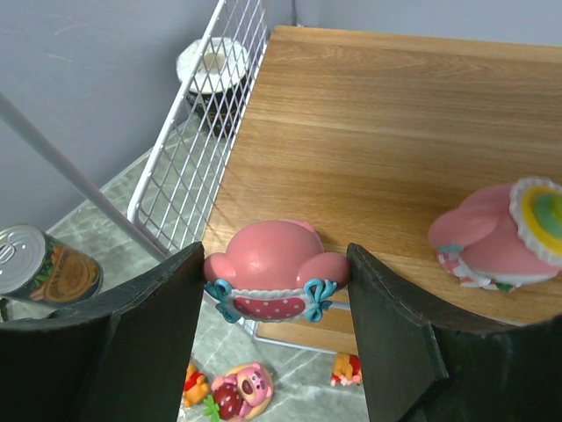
**the strawberry less than 20 inches from the end effector fingertips**
Yep.

**fingers to the pink-red toy @ [274, 276] how far
Measure in inches.**
1.2 inches.

**How far must the jaws travel forward to reach the level of the small orange toy @ [346, 373], in inches?**
0.6 inches.

**The small orange toy @ [346, 373] is on the left or the right of the end effector?**
Right.

